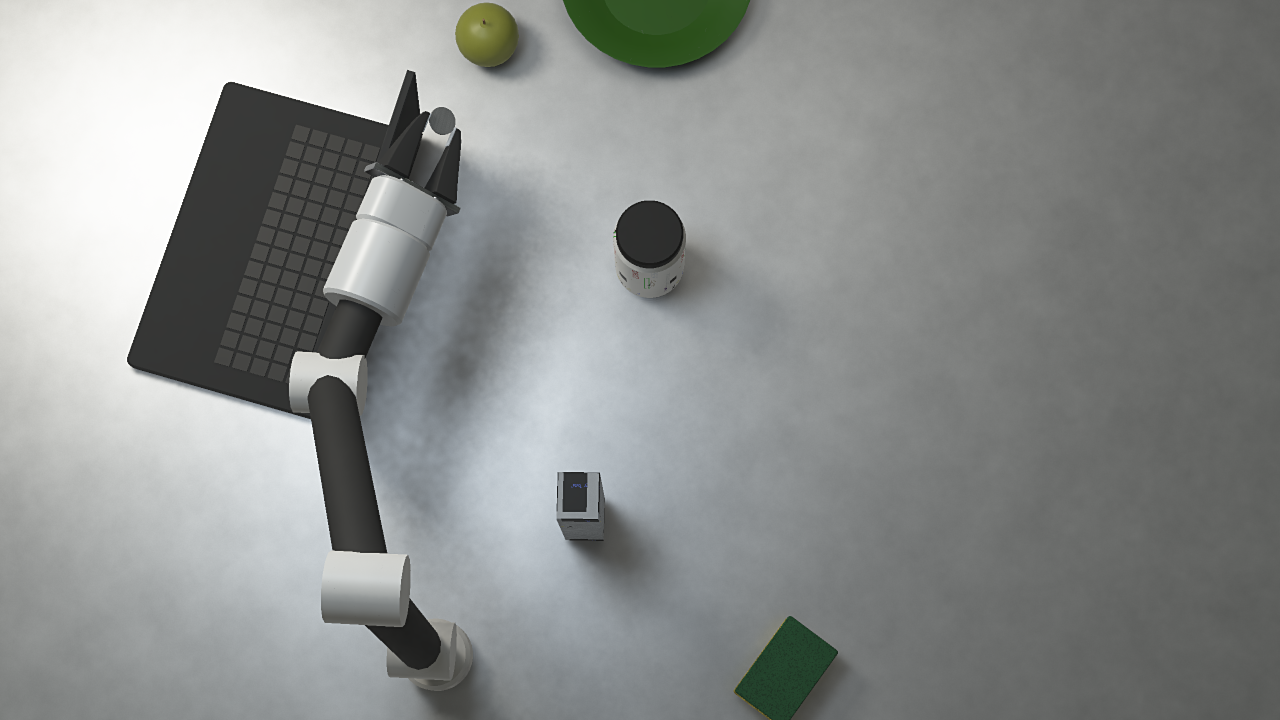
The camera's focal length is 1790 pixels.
How far is the jar at column 649, row 248 to the surface at column 1017, row 423?
About 1.4 ft
Check: the box at column 580, row 506 nearer than 3 ft to camera? Yes or no?
No
How far does the camera sit from the laptop at column 260, row 241?
About 6.0 ft
The sponge at column 785, row 671 closer than 4 ft to the lens? Yes or no?
No
